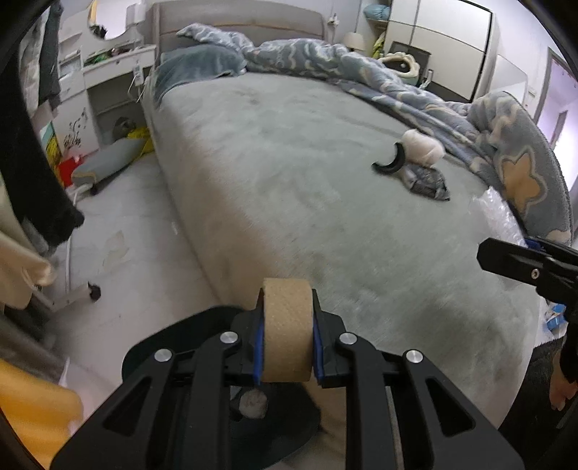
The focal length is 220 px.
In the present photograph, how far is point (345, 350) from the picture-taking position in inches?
2.85

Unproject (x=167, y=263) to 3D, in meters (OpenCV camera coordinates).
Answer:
(-0.379, 0.074, 0.627)

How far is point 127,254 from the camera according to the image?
0.624 metres

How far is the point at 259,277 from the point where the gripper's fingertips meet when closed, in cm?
8.3

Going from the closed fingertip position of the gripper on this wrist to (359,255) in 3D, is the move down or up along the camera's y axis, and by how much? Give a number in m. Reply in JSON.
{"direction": "up", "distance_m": 0.022}

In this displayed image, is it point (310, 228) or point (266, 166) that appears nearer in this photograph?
point (310, 228)

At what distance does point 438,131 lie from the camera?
399mm

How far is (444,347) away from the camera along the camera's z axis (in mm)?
119

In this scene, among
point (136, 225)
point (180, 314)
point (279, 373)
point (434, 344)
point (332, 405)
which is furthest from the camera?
point (136, 225)

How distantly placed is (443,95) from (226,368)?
2.392m

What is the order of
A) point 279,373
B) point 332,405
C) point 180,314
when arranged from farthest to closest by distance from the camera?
point 180,314
point 332,405
point 279,373

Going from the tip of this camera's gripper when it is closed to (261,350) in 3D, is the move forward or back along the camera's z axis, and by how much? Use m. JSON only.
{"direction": "back", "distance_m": 0.053}

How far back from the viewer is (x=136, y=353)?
218mm

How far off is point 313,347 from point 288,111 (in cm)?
41.7

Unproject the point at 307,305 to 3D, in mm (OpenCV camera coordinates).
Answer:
(9, 29, 93)

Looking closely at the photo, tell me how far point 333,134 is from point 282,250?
0.235 metres

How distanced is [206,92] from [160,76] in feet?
1.411

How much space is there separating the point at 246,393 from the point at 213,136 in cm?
51.1

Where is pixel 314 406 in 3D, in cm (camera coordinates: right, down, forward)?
(3.1, 18.6, 19.6)

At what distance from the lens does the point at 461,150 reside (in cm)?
35.8

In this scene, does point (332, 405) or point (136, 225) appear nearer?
point (332, 405)

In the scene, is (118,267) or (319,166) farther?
(118,267)

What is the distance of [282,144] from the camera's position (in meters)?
0.281

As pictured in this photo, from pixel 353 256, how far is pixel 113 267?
0.766 metres

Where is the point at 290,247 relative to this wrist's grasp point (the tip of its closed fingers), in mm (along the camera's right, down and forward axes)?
(3, -28, 59)

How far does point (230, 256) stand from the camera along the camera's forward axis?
25.2cm

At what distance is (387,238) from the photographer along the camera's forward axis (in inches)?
7.07
